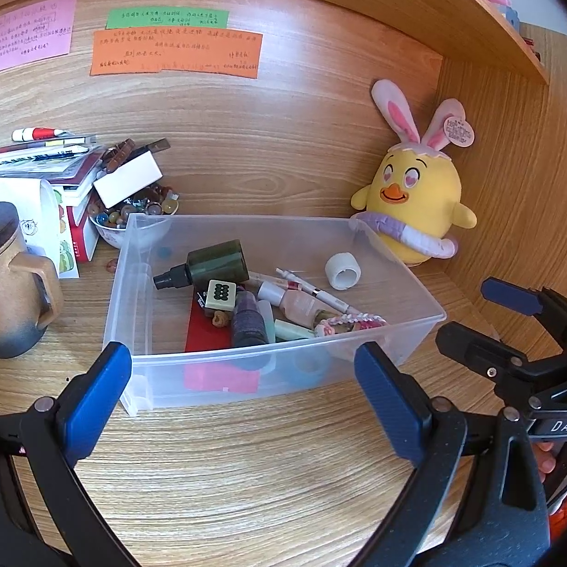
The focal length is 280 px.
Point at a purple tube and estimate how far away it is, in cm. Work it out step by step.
Position in the image: (249, 325)
Opposite edges: (231, 320), (262, 316)
Size in the image = √((262 − 231)² + (320 − 316)²) = 31 px
True size ≈ 2.2 cm
Distance = focal length × true size ÷ size in the image = 280 × 2.2 ÷ 31 = 19.9 cm
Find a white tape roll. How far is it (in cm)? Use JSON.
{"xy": [344, 270], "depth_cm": 30.1}
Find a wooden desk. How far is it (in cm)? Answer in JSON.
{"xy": [244, 475], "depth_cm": 15.3}
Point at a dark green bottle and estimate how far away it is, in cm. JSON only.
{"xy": [214, 263], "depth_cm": 26.0}
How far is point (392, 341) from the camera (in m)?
0.191
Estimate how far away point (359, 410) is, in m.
0.200
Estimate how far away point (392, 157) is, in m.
0.348
